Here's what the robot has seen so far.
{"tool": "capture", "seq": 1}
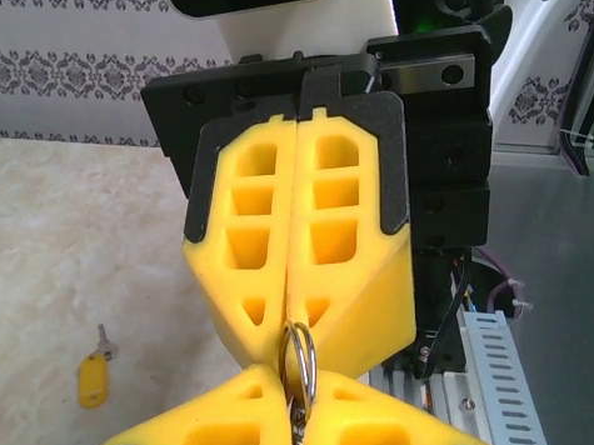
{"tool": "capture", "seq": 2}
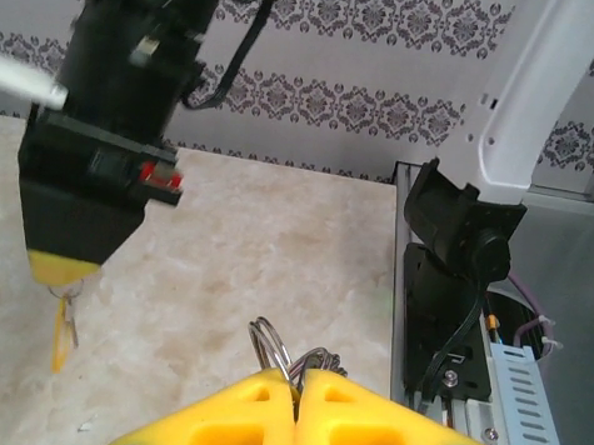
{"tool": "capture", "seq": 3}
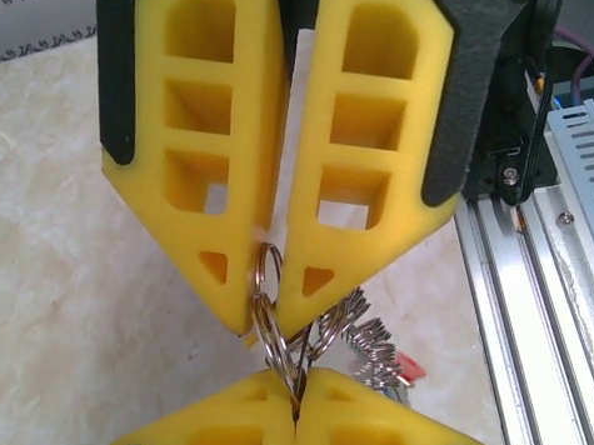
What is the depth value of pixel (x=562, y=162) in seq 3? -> 38.4 centimetres.
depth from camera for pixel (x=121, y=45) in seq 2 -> 21.5 centimetres.
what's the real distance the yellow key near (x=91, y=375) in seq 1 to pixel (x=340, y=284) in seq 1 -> 36.7 centimetres.
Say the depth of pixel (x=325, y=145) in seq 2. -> 75.1 centimetres.
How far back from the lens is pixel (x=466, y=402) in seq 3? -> 32.1 centimetres.
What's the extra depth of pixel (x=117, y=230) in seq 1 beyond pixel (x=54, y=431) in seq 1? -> 19.0 centimetres.
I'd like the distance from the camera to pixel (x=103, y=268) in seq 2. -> 48.5 centimetres.
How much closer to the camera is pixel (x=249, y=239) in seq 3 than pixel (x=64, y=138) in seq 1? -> 71.1 centimetres.
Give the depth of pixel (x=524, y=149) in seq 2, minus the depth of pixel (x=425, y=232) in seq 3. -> 27.5 centimetres.
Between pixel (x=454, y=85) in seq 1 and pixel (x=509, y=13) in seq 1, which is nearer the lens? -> Pixel (x=454, y=85) in seq 1.
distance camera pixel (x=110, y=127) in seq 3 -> 7.8 centimetres.
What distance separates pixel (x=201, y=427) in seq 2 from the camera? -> 7.2 centimetres.
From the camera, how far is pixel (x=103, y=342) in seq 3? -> 41.5 centimetres.
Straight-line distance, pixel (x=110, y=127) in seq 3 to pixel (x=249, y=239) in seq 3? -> 2.8 centimetres.
